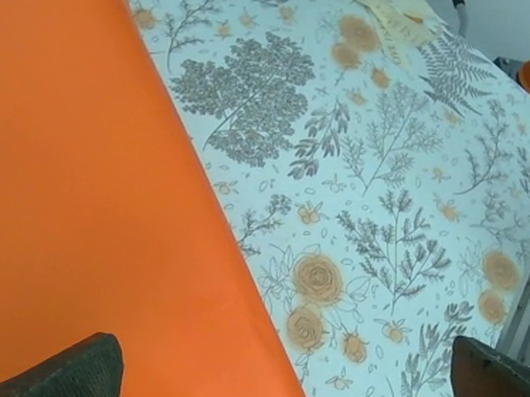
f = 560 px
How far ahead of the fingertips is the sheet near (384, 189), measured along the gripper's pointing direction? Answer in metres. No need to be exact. 0.28m.
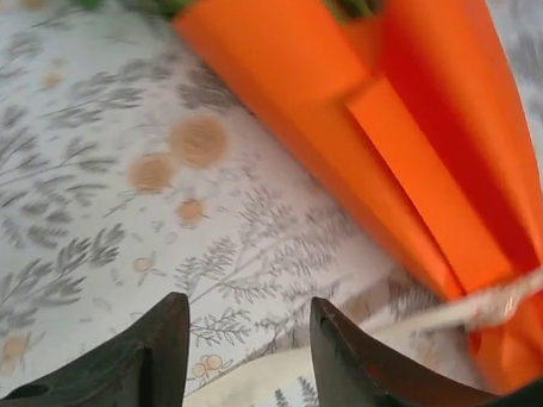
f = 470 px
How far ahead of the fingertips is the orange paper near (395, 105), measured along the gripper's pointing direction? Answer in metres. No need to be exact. 0.16m.
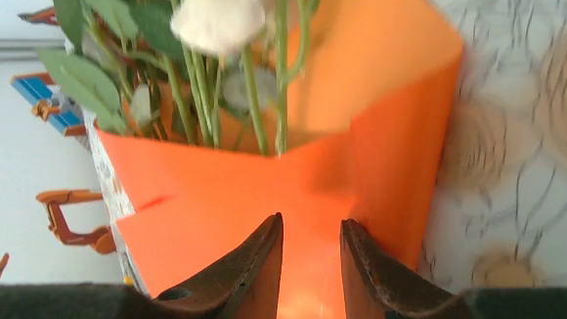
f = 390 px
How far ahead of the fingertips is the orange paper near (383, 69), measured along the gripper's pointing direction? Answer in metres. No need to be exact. 0.02m.
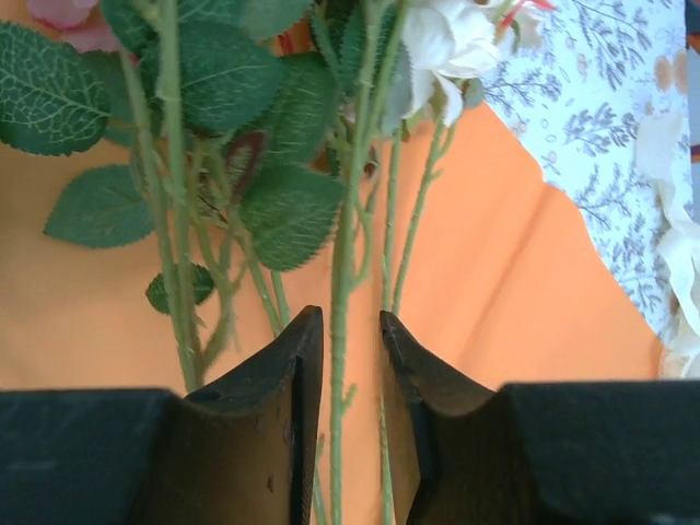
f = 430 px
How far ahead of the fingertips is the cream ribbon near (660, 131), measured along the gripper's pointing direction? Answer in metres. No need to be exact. 0.23m.
